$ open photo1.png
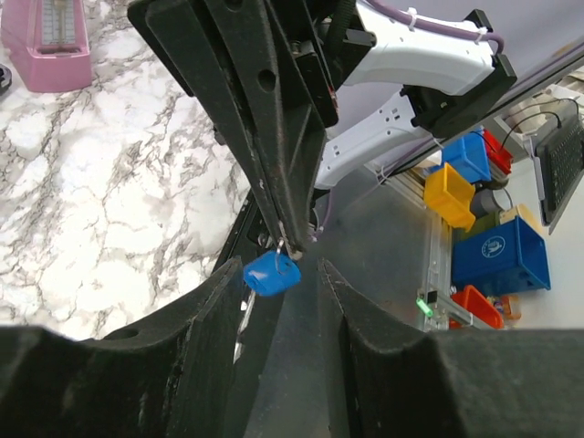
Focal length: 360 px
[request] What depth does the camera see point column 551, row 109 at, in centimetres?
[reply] ~75.6 cm
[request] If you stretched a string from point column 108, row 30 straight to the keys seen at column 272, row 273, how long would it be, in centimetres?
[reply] ~69.1 cm
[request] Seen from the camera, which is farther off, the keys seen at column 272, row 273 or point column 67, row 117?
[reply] point column 67, row 117
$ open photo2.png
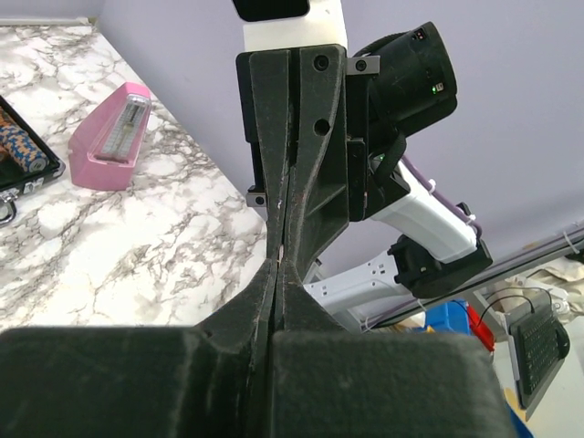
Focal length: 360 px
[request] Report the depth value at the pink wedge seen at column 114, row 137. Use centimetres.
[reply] ~58.5 cm
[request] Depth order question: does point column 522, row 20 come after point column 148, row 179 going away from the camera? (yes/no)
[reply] no
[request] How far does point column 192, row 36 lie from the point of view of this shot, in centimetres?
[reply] ~80.7 cm
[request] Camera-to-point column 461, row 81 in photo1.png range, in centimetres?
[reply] ~38.4 cm
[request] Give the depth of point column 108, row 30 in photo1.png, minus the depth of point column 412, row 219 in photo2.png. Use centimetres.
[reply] 25.2 cm
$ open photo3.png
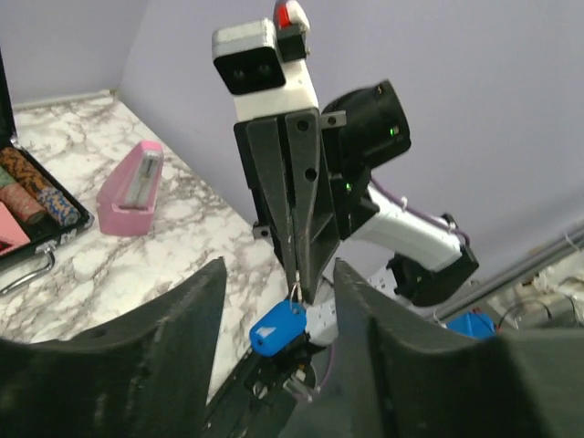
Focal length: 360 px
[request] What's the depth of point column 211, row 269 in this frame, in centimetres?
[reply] ~13.2 cm
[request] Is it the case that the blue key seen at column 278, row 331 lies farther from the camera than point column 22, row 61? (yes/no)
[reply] no
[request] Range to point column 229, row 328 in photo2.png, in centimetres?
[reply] ~7.9 cm
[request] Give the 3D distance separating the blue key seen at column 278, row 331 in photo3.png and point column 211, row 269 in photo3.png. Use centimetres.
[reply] ~9.6 cm
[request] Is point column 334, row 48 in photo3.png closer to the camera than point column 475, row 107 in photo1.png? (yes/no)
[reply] no
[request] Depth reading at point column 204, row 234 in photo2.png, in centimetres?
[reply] ~76.4 cm
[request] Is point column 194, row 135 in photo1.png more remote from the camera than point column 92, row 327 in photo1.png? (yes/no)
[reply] yes
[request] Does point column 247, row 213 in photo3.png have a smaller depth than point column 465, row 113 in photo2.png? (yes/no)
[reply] no
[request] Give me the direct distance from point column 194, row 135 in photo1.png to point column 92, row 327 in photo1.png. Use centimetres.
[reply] ~37.5 cm
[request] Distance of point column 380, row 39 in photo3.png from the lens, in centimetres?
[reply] ~70.0 cm
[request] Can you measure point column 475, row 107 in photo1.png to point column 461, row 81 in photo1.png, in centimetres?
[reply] ~4.8 cm
